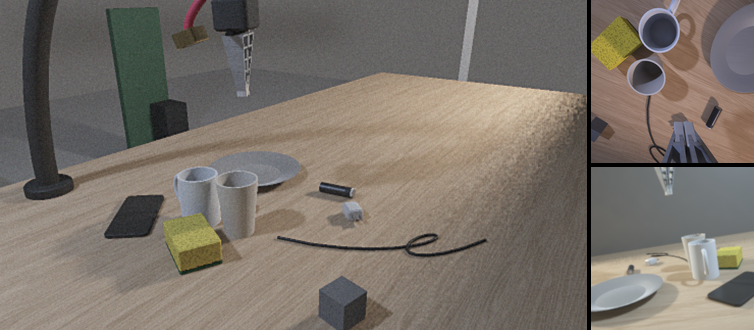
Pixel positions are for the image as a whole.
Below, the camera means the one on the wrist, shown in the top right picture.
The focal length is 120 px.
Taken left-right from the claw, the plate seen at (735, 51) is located 15 cm to the right.
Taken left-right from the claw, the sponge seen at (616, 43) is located 12 cm to the left.
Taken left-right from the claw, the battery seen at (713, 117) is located 11 cm to the right.
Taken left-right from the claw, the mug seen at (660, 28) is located 4 cm to the left.
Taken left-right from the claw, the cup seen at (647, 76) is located 7 cm to the left.
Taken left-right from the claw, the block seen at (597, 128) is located 22 cm to the left.
